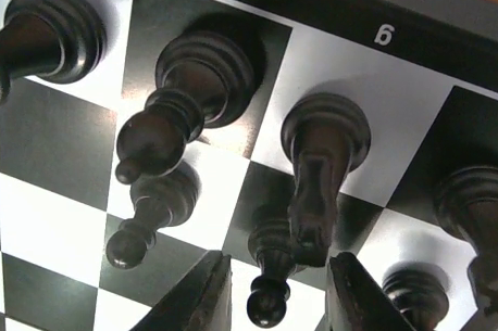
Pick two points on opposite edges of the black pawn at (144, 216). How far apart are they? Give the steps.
Physical span ≈ 2.6 cm
Edges: (106, 252), (193, 171)
Span in the image = √((193 - 106)² + (252 - 171)²) = 119 px
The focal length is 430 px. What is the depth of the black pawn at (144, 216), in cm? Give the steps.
Distance from the camera = focal length · physical span / span in the image = 430 · 2.6 / 119 = 9.4 cm
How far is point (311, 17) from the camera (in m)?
0.08
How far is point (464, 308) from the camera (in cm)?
10.4
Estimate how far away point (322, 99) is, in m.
0.08
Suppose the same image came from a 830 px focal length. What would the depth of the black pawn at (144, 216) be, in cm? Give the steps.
Distance from the camera = focal length · physical span / span in the image = 830 · 2.6 / 119 = 18.1 cm
